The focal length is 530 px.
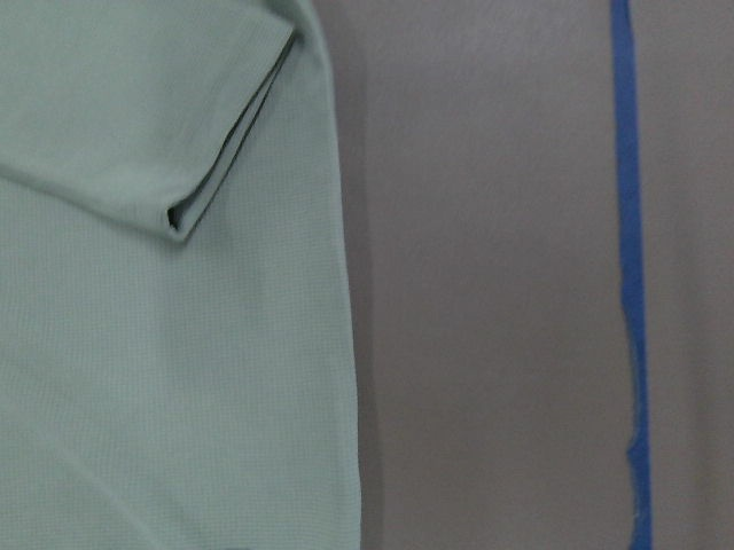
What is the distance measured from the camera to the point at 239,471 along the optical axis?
0.239m

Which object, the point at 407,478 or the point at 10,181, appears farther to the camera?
the point at 10,181

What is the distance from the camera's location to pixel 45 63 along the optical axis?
0.265 meters

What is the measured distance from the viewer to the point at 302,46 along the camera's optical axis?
9.87 inches

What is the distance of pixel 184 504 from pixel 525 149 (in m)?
0.224

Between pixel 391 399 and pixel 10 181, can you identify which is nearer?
pixel 391 399

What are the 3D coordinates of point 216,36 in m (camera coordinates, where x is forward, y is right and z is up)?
(0.257, -0.074, 0.115)

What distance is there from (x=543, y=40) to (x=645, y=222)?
0.095m

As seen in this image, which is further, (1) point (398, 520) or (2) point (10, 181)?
(2) point (10, 181)

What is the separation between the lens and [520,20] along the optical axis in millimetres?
245

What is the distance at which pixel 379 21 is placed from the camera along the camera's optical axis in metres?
0.252

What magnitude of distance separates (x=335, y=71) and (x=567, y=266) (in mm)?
141

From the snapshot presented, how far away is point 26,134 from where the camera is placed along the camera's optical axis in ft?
0.861

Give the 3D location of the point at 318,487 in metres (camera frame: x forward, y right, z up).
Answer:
(0.232, -0.022, -0.094)

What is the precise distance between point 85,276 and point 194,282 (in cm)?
5.5

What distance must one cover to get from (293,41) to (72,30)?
0.372 feet

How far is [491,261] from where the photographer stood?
239 millimetres

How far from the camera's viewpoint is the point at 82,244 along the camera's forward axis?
25.7cm

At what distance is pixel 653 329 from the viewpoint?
23.0 centimetres

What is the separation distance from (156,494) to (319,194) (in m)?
0.157

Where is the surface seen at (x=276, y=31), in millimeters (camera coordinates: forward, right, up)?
(252, -43, 115)
